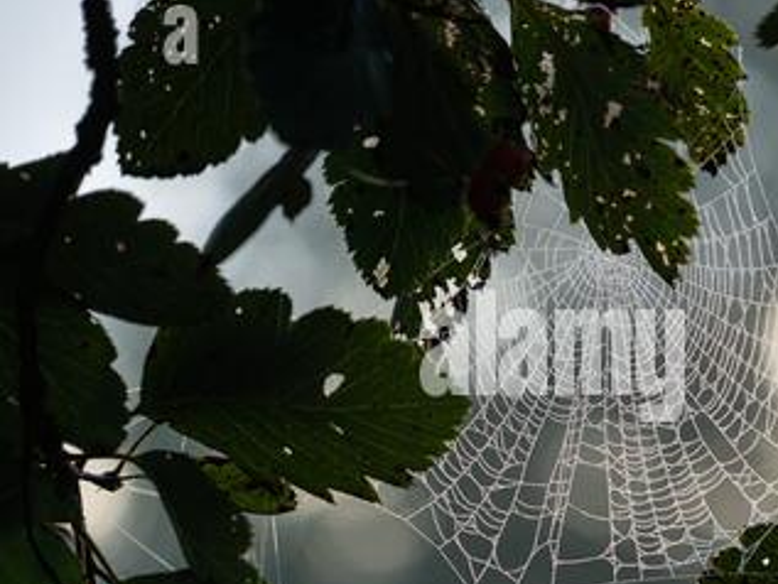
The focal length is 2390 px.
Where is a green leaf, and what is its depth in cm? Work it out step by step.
Position in the image: (300, 396)
Endpoints: (148, 359), (457, 430)
Size in the image = √((457 − 148)² + (430 − 359)²) = 317 px
Physical size ≈ 7.0 cm
Depth = focal length × physical size / size in the image = 2390 × 7.0 / 317 = 52.8 cm
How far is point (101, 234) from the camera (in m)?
0.485
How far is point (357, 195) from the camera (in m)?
0.594
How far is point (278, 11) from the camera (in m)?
0.419
